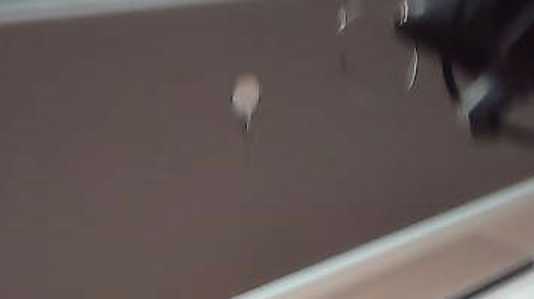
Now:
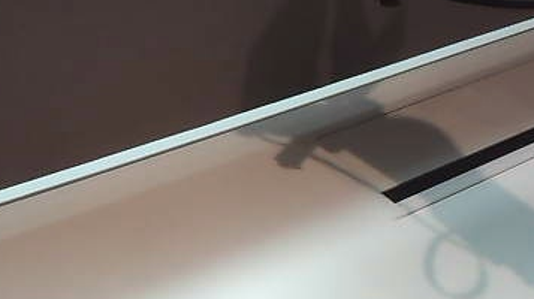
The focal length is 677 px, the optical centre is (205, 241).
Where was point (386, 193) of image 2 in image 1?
out of view
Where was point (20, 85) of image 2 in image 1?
out of view
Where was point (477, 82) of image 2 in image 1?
[387, 278]
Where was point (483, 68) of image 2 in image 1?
[391, 266]
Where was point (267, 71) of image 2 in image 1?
[216, 284]
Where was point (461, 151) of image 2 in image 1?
out of view
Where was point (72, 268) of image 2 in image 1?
out of view
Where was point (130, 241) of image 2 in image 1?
out of view
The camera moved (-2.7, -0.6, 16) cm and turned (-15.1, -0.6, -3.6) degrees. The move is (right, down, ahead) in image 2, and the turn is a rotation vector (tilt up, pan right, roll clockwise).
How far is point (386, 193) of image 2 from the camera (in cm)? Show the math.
Match in image 1: out of view, so can't triangulate
Depth by eye ≈ 51.8 cm
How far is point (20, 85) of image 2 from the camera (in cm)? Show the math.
Match in image 1: out of view, so can't triangulate
Depth by eye ≈ 41.6 cm
